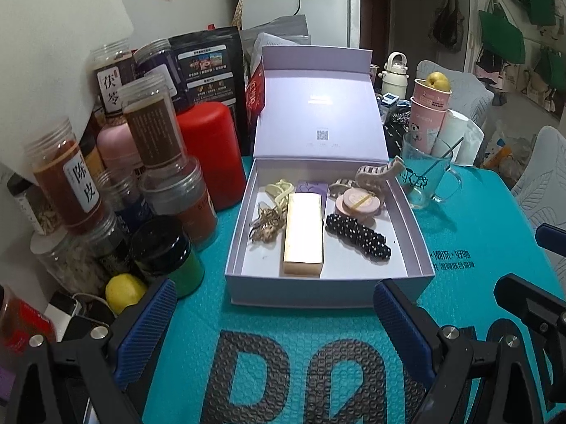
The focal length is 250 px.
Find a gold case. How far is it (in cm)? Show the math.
Location: (303, 232)
Edge pixels: (285, 233), (323, 235)
Apparent size = √((323 − 285)² + (235 − 233)²) = 38 px
Physical size ≈ 4.4 cm
Depth = focal length × physical size ÷ apparent size = 250 × 4.4 ÷ 38 = 28.9 cm
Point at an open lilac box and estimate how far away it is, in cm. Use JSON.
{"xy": [412, 235], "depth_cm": 28.7}
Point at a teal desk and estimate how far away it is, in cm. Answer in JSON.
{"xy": [480, 217], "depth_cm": 34.7}
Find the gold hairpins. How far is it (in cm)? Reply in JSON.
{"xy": [266, 222], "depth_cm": 33.3}
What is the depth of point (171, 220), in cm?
27.3
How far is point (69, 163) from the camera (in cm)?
18.0
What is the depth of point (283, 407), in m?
0.182
